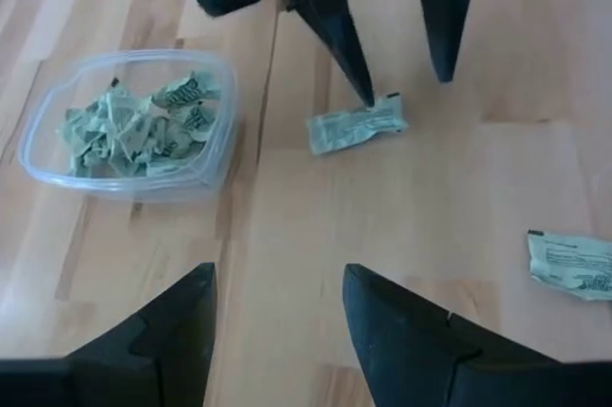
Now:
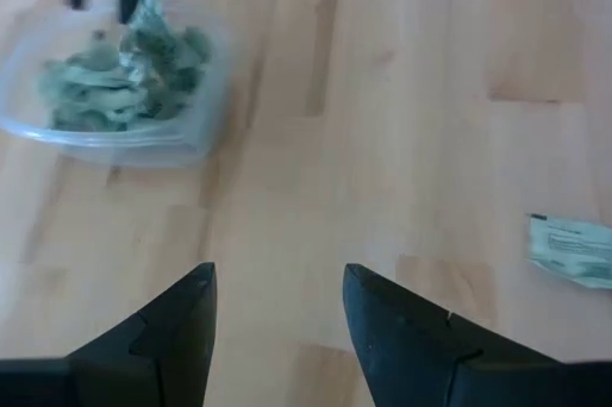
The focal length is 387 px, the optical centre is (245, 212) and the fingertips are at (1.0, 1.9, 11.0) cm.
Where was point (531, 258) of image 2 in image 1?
[530, 274]
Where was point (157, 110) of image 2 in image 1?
[173, 148]
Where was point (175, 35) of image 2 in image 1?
[185, 80]
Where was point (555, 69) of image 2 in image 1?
[544, 91]
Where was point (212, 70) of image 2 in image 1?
[221, 110]
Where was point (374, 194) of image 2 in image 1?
[378, 219]
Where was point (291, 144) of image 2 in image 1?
[299, 176]
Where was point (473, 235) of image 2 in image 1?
[474, 254]
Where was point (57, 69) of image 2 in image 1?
[78, 117]
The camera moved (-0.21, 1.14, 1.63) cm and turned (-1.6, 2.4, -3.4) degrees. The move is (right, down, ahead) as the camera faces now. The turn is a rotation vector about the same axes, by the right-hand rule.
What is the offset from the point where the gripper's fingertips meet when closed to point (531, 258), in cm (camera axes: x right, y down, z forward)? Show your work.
Match in image 1: (530, 274)
Lens distortion: small
Corrected for the turn = (530, 274) rotated by (1.6, -2.4, 3.4) degrees = (501, 277)
Shift in x = 501 − 531 = -30 px
Pixels from centre = 501 − 245 = 256 px
Depth = (focal length × move right − pixels from centre × move ahead) ÷ shift = (387 × (-0.21) − 256 × 1.63) ÷ (-30) = (-81.27 − 417.28) ÷ (-30) = -498.55 ÷ (-30) = 16.6 cm
Right of the camera = (x − centre x) × depth ÷ focal length = (531 − 245) × 16.6 ÷ 387 = 12.3 cm
Down from the camera = (y − centre y) × depth ÷ focal length = (258 − 212) × 16.6 ÷ 387 = 2.0 cm
From the fingertips = (right, down, depth) − fingertips = (12.3, 2.0, 16.6) − (1.0, 1.9, 11.0) = (11.3, 0.1, 5.6) cm
Between the fingers? no
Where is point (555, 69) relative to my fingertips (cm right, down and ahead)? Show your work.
Match in image 1: (544, 91)
Lens distortion: small
Corrected for the turn = (544, 91) rotated by (1.6, -2.4, 3.4) degrees = (528, 100)
Shift in y = 100 − 69 = 31 px
Pixels from centre = 100 − 212 = -112 px
Depth = (focal length × move down − pixels from centre × move ahead) ÷ shift = (387 × 1.14 − (-112) × 1.63) ÷ 31 = (441.18 − (-182.56)) ÷ 31 = 623.74 ÷ 31 = 20.1 cm
Right of the camera ≈ 16.3 cm
Down from the camera ≈ -7.6 cm
From the fingertips = (right, down, depth) − fingertips = (16.3, -7.6, 20.1) − (1.0, 1.9, 11.0) = (15.3, -9.5, 9.1) cm
Between the fingers? no
